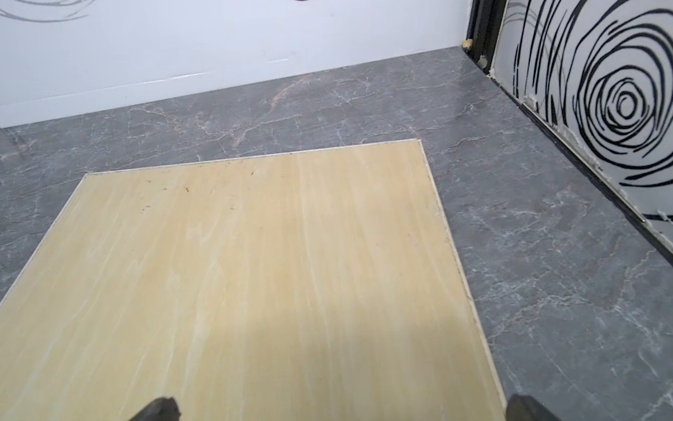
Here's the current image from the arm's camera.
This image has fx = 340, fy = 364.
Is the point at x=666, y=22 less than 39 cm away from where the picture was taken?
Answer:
Yes.
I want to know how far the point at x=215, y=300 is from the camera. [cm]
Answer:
21.1
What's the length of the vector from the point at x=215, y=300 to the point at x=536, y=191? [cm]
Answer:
23.8
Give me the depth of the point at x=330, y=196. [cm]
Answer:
26.2
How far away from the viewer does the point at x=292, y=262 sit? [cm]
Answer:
22.4
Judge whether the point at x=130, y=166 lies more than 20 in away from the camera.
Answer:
No.
